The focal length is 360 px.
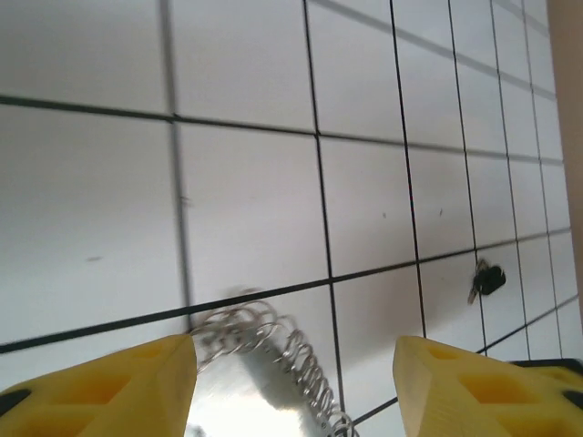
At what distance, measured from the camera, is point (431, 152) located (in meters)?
0.33

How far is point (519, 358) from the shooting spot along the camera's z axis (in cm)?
40.2

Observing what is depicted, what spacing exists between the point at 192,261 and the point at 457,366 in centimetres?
14.3

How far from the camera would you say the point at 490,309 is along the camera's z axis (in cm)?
37.1

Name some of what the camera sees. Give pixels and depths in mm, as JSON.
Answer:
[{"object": "small dark key", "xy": [487, 278], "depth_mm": 358}]

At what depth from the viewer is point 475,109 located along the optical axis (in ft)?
1.26

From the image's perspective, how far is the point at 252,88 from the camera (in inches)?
8.58

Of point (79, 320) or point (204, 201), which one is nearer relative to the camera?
point (79, 320)

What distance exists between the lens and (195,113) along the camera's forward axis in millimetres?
195

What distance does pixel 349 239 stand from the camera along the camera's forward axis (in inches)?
10.11

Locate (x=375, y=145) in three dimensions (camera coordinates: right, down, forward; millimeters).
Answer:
(67, -59, 282)

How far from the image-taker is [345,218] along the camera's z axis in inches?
10.08

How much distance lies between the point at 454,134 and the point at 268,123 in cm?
22.1

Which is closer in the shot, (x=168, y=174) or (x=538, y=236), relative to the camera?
(x=168, y=174)

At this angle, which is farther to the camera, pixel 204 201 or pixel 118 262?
pixel 204 201

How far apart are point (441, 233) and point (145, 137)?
0.26 m

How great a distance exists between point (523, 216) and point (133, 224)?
1.473ft

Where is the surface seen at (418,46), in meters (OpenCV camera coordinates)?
(0.118, -0.160, 0.328)
